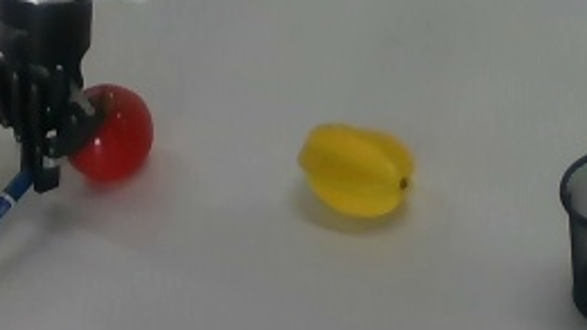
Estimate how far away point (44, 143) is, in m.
1.12
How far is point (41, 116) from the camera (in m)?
1.11
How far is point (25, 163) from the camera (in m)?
1.15
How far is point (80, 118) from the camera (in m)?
1.08
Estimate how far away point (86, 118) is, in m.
1.08
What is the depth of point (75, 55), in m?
1.09
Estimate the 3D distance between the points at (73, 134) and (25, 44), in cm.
8.2
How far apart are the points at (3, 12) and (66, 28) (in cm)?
5.0
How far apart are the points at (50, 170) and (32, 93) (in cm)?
7.4
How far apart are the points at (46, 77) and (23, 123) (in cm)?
5.9
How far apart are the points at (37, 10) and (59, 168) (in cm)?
15.1
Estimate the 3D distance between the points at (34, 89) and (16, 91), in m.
0.03
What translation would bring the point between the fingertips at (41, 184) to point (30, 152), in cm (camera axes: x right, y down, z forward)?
-0.7, -2.8, -1.0
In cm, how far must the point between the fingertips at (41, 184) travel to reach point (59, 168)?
3.0
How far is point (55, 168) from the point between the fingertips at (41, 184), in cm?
3.2
